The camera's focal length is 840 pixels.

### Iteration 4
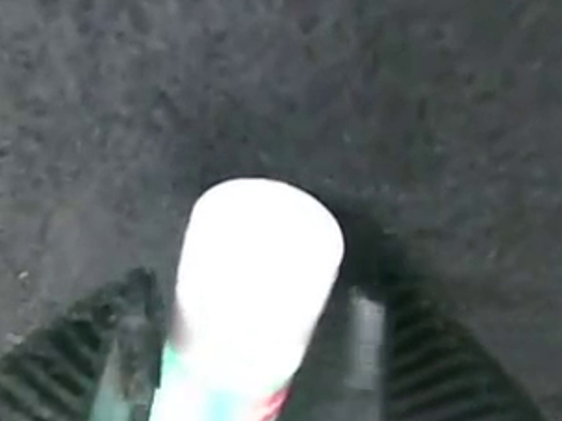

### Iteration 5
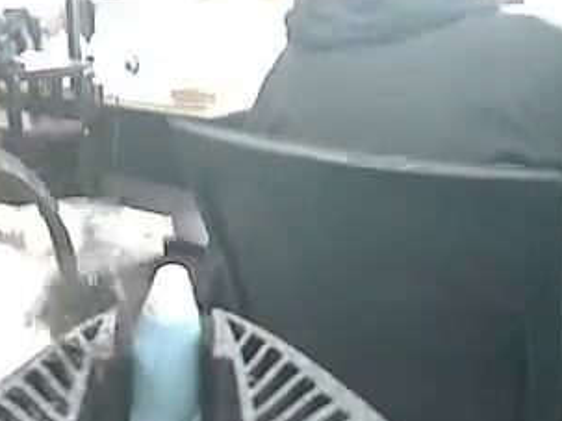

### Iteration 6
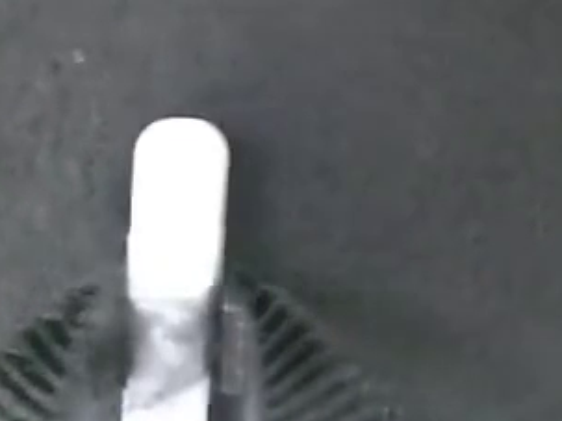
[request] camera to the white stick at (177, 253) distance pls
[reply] About 11.9 centimetres.
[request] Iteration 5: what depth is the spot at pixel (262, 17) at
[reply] That's 281.9 centimetres.
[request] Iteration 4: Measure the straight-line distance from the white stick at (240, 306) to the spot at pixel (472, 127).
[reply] approx 3.9 centimetres
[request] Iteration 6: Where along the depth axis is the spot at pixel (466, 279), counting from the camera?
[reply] 12.9 centimetres or so.
